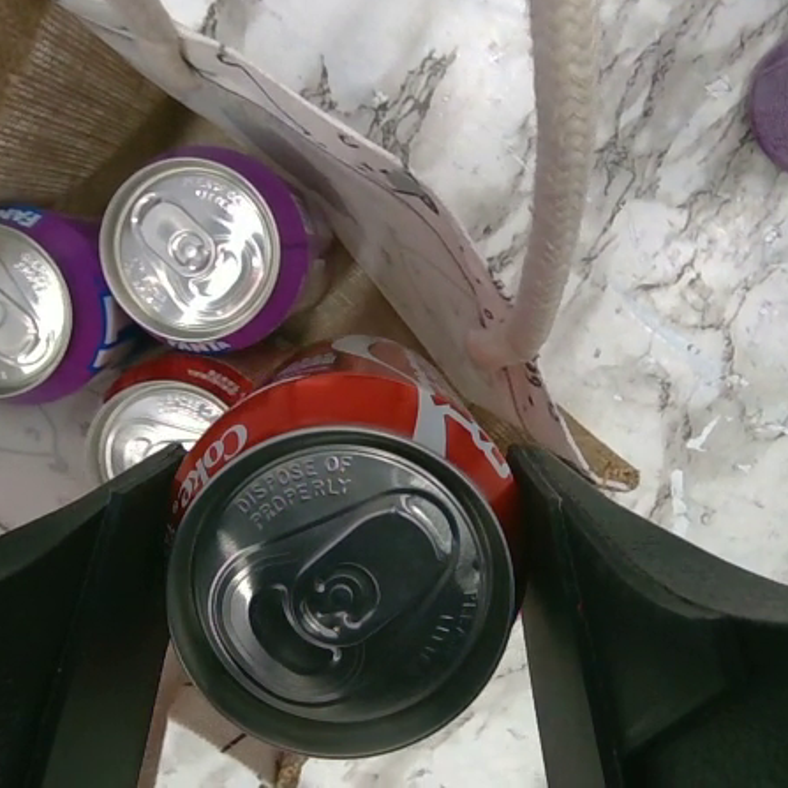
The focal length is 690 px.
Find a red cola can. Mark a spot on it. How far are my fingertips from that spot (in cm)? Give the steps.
Where the fingertips would meet: pixel (351, 460), depth ≈ 14.9 cm
Red cola can: pixel (346, 510), depth ≈ 10.5 cm
Forward = object depth - fingertip depth = 10.5 - 14.9 = -4.4 cm
Right of the fingertips ≈ 0.1 cm
Down from the fingertips ≈ 0.2 cm
Distance = sqrt(forward^2 + right^2 + down^2) = sqrt((-4.4)^2 + 0.1^2 + 0.2^2) = 4.4 cm
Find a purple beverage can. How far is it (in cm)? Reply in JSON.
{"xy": [13, 316], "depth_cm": 21.0}
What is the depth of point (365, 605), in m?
0.106
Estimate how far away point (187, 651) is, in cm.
10.9
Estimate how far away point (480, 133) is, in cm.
30.6
